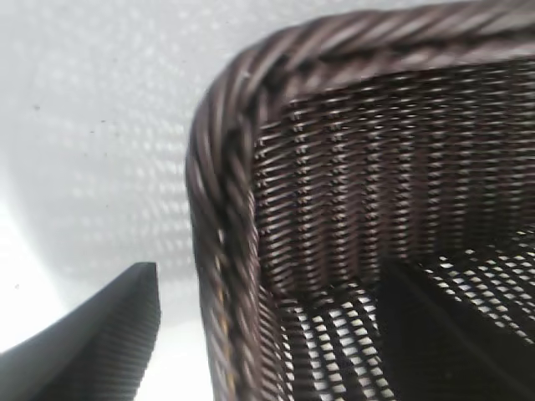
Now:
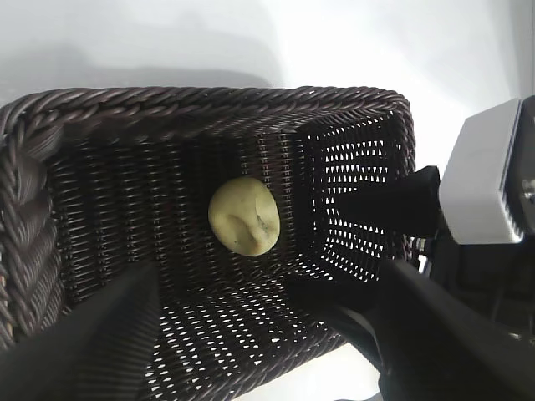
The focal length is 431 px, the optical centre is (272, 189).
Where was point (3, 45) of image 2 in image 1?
out of view
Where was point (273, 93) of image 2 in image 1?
out of view
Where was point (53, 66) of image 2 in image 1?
out of view
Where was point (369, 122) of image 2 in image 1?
out of view
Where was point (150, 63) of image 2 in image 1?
out of view
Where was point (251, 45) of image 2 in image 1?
out of view
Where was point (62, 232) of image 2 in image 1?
[260, 201]
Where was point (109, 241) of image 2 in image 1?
[313, 211]
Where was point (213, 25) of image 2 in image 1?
out of view
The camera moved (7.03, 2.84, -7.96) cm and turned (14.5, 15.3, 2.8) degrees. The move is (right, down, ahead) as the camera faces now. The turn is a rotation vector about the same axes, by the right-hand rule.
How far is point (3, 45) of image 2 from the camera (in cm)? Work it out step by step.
Same point in image 1: out of view, so can't triangulate
Depth by eye ≈ 23.6 cm
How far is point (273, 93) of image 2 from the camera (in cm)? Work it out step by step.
Same point in image 1: out of view, so can't triangulate
Depth by eye ≈ 22.6 cm
